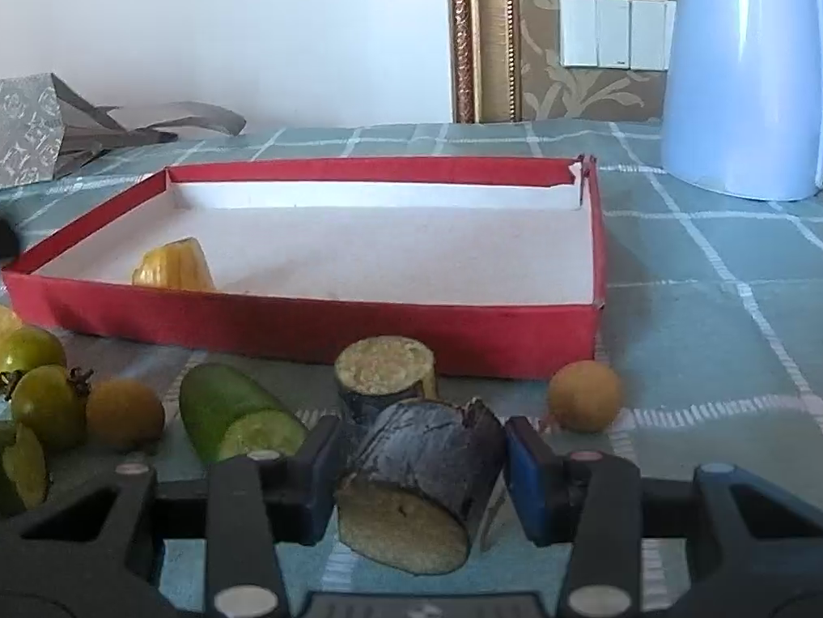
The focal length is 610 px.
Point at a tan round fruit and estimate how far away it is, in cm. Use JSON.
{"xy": [585, 395], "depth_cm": 20.2}
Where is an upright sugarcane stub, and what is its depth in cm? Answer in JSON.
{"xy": [385, 373], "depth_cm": 19.5}
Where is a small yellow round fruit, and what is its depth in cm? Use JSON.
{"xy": [124, 414], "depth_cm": 20.1}
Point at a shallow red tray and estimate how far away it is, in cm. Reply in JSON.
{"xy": [312, 329], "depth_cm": 24.1}
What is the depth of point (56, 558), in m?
0.056
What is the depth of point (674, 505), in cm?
8.3
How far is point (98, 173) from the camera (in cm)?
56.5
